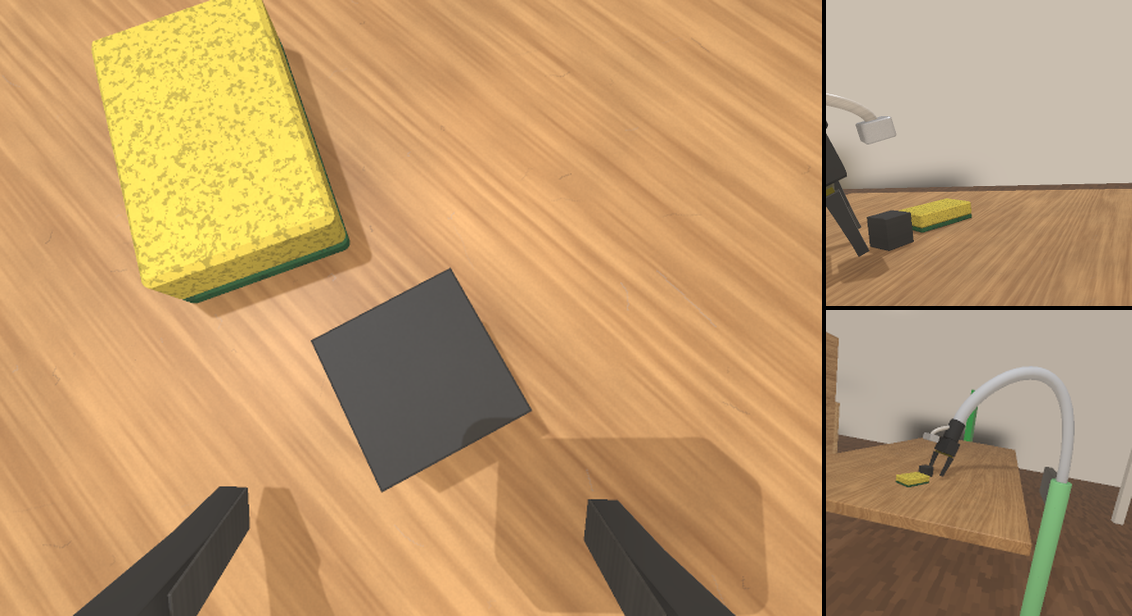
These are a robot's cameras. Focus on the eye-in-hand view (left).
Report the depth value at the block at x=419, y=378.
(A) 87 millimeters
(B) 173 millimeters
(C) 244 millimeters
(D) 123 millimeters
(A) 87 millimeters
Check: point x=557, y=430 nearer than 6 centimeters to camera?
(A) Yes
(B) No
(B) No
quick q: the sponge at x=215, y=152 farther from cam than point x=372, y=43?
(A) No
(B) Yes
(A) No
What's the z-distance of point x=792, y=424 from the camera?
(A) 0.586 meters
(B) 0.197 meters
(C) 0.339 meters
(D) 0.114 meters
(D) 0.114 meters
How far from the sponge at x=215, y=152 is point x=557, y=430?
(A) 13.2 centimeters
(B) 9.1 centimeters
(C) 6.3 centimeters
(A) 13.2 centimeters
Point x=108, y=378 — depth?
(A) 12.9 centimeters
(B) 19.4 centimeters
(A) 12.9 centimeters
